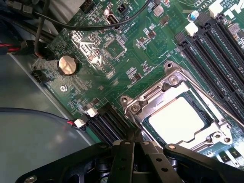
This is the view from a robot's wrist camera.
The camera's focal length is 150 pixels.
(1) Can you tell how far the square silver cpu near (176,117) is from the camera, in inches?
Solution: About 5.8 inches from the camera.
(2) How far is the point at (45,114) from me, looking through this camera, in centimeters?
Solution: 15.0 centimeters or so.
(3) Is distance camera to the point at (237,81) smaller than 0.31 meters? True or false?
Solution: true
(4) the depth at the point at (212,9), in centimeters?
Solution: Approximately 10.9 centimeters.
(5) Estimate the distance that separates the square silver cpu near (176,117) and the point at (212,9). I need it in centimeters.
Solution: That's roughly 9.5 centimeters.
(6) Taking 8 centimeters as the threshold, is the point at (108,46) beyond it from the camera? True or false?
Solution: true
